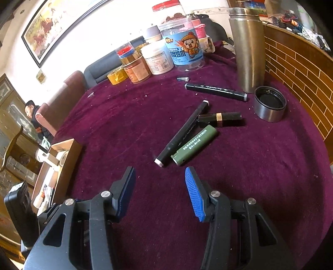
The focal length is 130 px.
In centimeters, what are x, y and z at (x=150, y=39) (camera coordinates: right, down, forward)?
(-3.3, -37.2, 39.1)

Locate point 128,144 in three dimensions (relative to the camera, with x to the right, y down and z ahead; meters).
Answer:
(-0.061, 0.016, 0.253)

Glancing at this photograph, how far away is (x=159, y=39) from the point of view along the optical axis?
0.397 meters

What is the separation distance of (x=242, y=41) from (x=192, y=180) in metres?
0.238

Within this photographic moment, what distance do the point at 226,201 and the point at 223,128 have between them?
0.488 feet

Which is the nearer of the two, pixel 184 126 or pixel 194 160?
pixel 194 160

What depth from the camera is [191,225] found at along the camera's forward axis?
12.5cm

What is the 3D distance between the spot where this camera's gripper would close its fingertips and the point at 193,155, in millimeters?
74

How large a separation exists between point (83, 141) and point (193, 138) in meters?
0.319

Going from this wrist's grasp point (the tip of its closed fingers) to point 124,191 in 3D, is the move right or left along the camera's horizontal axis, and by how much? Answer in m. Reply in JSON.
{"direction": "left", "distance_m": 0.026}

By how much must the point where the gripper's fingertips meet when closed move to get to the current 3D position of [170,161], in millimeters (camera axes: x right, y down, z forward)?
(15, 2, 65)

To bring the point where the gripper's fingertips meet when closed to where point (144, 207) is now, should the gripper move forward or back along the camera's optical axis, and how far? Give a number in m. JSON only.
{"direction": "forward", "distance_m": 0.033}

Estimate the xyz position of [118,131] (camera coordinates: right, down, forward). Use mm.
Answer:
(-98, -13, 295)

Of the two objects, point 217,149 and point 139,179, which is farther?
point 139,179

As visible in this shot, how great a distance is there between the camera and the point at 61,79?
1.594 meters

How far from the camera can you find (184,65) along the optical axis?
33.4 cm

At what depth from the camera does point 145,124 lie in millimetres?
271

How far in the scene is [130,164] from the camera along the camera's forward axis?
0.719ft

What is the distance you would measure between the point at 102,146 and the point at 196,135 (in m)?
0.216

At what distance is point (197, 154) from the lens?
7.21 inches

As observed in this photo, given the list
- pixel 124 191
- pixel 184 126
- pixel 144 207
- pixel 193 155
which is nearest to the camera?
pixel 124 191

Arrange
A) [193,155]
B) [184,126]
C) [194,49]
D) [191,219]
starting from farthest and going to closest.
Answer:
[194,49] > [184,126] > [193,155] > [191,219]

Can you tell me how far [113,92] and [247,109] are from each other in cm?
46.6

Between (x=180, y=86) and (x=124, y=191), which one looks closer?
(x=124, y=191)

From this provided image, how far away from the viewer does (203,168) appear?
16.6cm

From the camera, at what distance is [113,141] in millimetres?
280

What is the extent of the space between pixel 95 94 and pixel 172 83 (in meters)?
0.451
